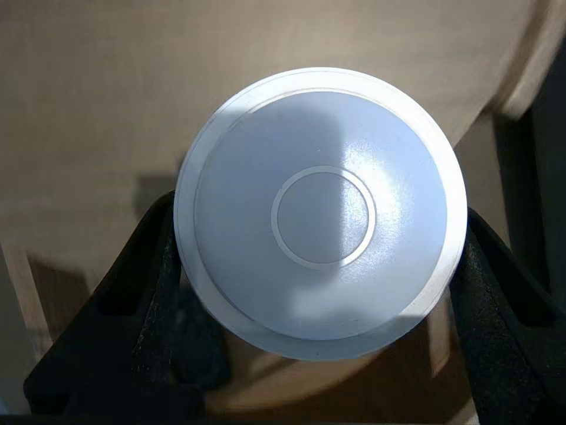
Which would the camera see as farther away: the spot at pixel (242, 249) or the spot at pixel (175, 111)?
I think the spot at pixel (175, 111).

distance from camera to the spot at pixel (15, 117) in centimetres?
Its depth is about 21.3 cm.

i need the depth for the spot at pixel (371, 243)
In centimetres, please.
Around 9.2 cm.

